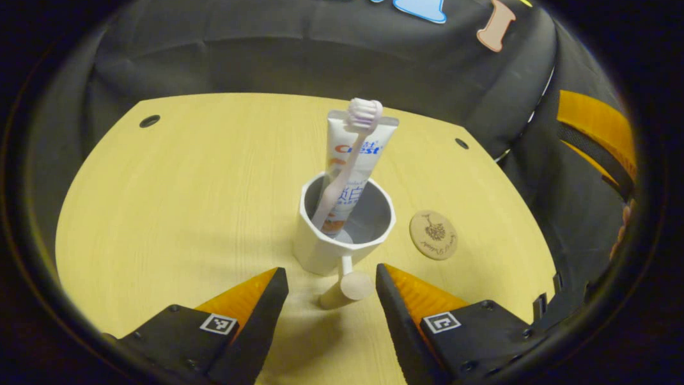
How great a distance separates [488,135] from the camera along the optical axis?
2.181 ft

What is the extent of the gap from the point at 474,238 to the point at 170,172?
54.5cm

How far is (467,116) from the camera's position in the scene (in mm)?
642

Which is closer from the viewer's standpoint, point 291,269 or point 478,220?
point 291,269

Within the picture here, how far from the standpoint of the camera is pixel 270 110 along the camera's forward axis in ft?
1.373

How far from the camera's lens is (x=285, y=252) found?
0.728 feet

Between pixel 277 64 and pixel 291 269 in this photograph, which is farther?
pixel 277 64

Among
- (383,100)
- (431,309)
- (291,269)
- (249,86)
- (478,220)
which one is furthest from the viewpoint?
(383,100)

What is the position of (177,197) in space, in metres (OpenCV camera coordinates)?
(-0.228, 0.010, 0.217)

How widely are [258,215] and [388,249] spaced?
17.9 centimetres

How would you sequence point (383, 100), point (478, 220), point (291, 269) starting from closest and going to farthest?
1. point (291, 269)
2. point (478, 220)
3. point (383, 100)

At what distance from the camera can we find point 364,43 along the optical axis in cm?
40.6

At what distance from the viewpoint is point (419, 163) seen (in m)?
0.426

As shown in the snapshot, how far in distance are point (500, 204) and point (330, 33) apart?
68.3cm

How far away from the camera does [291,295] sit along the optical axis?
0.618 ft

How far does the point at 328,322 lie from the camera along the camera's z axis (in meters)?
0.178

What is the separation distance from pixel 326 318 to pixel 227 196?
21.4 cm

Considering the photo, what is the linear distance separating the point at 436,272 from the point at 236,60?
68.4 cm

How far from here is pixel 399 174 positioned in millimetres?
383

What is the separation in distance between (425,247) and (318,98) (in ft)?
1.659

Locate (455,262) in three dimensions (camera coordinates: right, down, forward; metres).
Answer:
(0.182, 0.128, 0.275)

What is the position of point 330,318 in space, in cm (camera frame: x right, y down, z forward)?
(-1.0, 15.4, 18.2)

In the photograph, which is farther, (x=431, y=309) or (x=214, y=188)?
(x=214, y=188)
